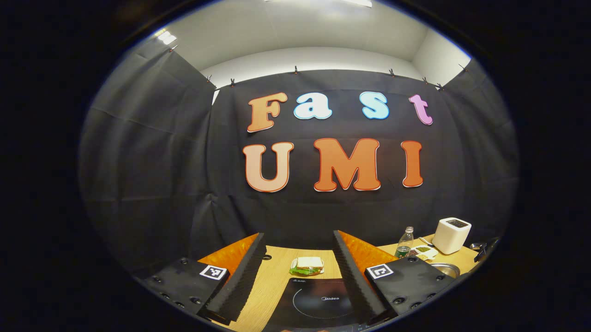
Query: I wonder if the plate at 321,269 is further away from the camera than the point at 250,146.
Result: no
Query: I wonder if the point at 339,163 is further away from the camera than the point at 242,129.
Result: no
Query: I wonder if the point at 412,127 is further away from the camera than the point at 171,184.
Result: yes
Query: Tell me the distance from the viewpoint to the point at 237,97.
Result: approx. 101 centimeters
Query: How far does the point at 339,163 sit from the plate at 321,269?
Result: approx. 57 centimeters
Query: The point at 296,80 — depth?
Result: approx. 95 centimeters
